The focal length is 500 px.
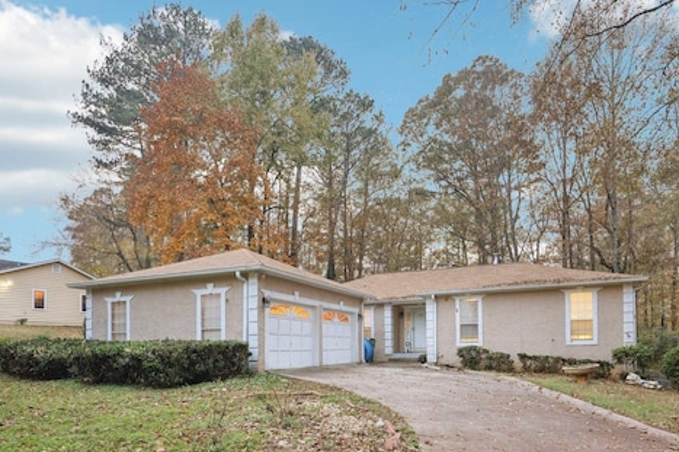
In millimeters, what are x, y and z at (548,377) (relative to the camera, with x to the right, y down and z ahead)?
(5673, 4092, 12877)

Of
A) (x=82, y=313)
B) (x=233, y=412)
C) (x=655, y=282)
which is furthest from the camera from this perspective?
(x=82, y=313)

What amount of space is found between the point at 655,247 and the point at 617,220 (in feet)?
13.6

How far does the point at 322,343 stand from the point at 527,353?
20.5 feet

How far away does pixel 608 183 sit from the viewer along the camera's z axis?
18.1 meters

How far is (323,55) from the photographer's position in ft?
91.7

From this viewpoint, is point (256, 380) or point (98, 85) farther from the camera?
point (98, 85)

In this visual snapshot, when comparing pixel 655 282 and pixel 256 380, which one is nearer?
pixel 256 380

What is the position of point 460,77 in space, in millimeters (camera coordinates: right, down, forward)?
(5828, -7087, 23812)

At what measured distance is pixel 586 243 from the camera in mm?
21165

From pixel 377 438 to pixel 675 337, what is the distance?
1466cm

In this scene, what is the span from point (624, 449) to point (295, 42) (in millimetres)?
26147

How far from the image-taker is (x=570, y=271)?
53.1ft

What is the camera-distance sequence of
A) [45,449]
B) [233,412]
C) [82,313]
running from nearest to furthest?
[45,449] → [233,412] → [82,313]

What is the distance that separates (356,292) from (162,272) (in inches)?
253

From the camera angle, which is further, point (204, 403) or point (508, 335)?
point (508, 335)

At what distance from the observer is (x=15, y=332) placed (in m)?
21.2

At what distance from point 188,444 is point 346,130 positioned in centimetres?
2339

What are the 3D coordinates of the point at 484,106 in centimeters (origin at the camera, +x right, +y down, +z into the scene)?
(683, -555, 2304)

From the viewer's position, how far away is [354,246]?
27753 millimetres

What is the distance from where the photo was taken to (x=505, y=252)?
2392 cm

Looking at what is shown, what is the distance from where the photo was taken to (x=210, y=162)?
21.8 metres

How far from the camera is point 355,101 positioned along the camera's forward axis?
27.7 metres
